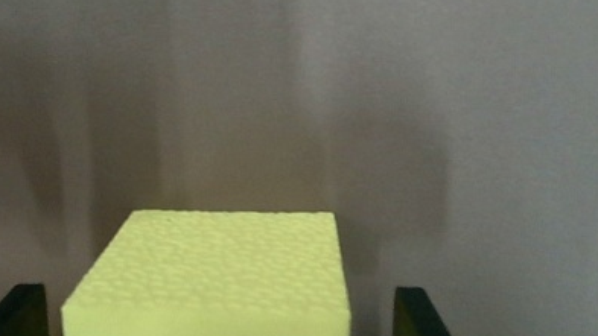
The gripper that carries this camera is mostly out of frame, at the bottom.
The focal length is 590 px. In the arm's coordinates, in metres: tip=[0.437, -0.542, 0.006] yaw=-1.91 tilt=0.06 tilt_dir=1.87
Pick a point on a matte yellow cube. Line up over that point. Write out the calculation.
Matte yellow cube: pixel (207, 326)
Where the gripper would land: (220, 320)
Offset right in the image ~ 0.004 m
Offset up in the image ~ 0.023 m
Image right, in the arm's axes = (cos(yaw), sin(yaw)) = (cos(-1.91), sin(-1.91)) = (-0.333, -0.943)
Image up, in the arm's axes = (-sin(yaw), cos(yaw)) = (0.943, -0.333)
Move = offset right * image right + offset up * image up = 0.004 * (-0.333, -0.943) + 0.023 * (0.943, -0.333) = (0.020, -0.011) m
Goal = tip + move = (0.437, -0.542) + (0.020, -0.011) = (0.457, -0.553) m
Length of the move = sqrt(0.020**2 + (-0.011)**2) = 0.023 m
Already lined up (within 0.02 m)? 0.023 >= 0.02, so no
